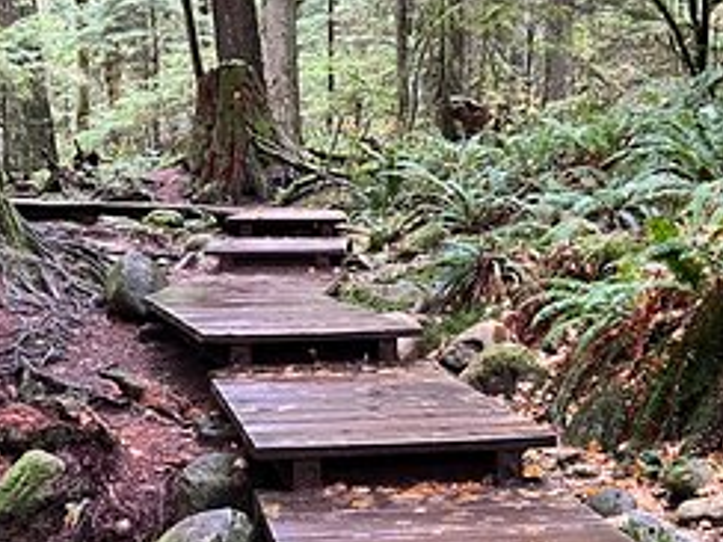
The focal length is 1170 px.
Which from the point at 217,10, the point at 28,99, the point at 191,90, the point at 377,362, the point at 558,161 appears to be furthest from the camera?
the point at 191,90

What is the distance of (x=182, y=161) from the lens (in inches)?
561

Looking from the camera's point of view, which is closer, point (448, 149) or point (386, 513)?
point (386, 513)

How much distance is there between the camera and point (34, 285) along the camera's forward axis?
8.33m

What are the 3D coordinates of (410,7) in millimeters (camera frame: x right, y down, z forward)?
(778, -4244, 19034)

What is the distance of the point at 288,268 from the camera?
10.4m

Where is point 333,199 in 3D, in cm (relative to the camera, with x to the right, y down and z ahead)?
(-32, -78, 1289)

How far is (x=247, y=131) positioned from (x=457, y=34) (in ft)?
14.9

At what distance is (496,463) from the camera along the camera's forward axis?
5460mm

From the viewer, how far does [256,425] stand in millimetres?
5582

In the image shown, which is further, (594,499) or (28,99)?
(28,99)

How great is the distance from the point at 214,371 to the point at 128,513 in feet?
5.40

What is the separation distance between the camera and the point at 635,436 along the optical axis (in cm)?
622

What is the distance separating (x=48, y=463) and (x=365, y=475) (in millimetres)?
1582

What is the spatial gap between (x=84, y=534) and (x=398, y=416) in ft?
5.29

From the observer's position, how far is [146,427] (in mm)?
6587

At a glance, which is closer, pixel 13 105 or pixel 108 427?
pixel 108 427

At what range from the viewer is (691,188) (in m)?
8.25

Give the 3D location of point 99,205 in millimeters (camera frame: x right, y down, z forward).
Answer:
(-2645, -651, 11763)

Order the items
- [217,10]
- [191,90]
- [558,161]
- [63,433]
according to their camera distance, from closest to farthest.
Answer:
[63,433]
[558,161]
[217,10]
[191,90]

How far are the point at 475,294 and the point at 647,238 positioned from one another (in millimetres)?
1648

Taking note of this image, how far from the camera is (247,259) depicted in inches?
406

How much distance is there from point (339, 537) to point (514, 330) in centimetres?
366
